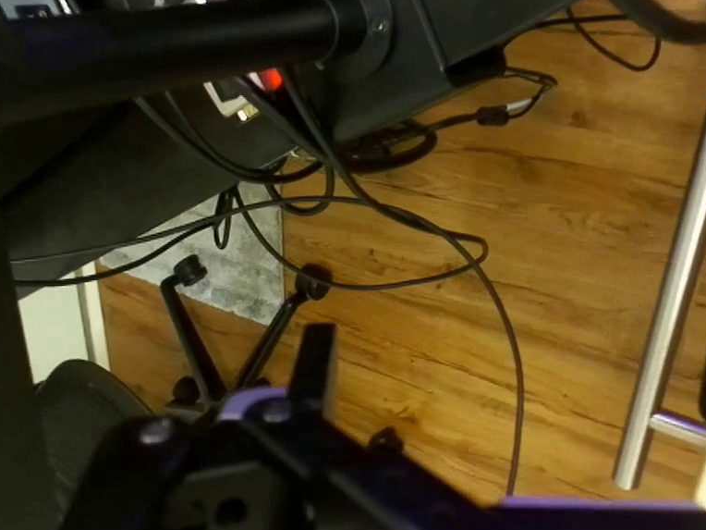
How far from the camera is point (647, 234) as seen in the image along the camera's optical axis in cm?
105.2

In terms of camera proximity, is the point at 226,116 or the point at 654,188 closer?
the point at 226,116

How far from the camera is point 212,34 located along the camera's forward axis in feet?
0.792

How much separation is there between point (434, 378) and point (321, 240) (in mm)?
368

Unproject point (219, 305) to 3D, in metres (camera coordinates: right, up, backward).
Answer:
(-0.291, -0.090, -1.516)

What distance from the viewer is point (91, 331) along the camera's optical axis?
6.118 feet

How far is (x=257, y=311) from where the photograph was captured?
57.27 inches

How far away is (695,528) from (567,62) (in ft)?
3.434

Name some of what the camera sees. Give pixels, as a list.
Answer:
- handle (693,223)

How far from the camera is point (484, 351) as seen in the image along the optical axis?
1294 millimetres

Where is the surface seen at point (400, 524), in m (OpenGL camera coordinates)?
(0.006, -0.032, -0.083)

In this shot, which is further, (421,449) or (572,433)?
(421,449)

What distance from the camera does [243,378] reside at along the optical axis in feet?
4.602

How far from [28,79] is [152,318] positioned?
159.4 cm

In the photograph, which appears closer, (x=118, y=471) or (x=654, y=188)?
(x=118, y=471)

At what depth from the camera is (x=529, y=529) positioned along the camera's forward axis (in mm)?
87

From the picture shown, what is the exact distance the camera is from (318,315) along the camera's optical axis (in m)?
1.498

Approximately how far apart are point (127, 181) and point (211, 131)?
4.26 inches
